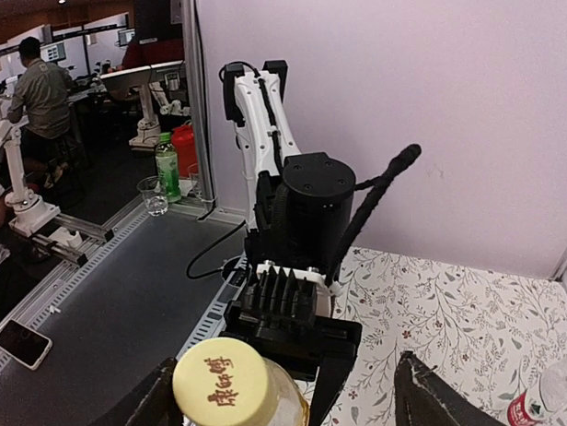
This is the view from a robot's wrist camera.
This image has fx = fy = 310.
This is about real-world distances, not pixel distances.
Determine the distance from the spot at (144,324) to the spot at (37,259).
Approx. 20.5 inches
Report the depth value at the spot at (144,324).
Approx. 21.8 inches
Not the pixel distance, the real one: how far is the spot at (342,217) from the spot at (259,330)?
Approx. 4.0 inches
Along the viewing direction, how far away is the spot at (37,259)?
Approx. 29.5 inches
